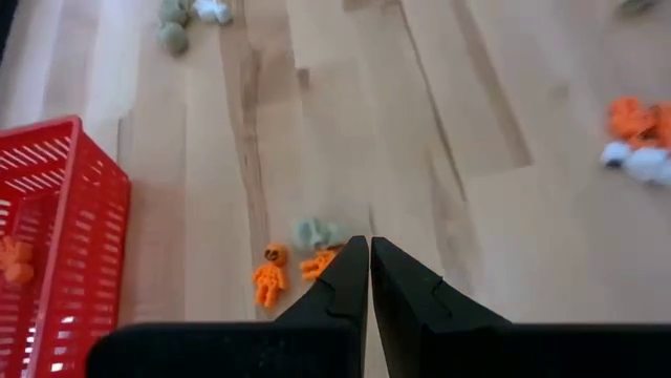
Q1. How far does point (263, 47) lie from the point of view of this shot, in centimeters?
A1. 26.2 centimetres

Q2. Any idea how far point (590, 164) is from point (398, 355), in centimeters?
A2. 18.2 centimetres

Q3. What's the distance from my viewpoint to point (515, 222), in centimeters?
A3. 18.7 centimetres

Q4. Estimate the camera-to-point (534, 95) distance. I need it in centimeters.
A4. 21.1 centimetres

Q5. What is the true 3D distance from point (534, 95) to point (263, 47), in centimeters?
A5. 19.4 centimetres

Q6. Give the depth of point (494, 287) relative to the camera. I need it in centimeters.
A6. 17.7 centimetres

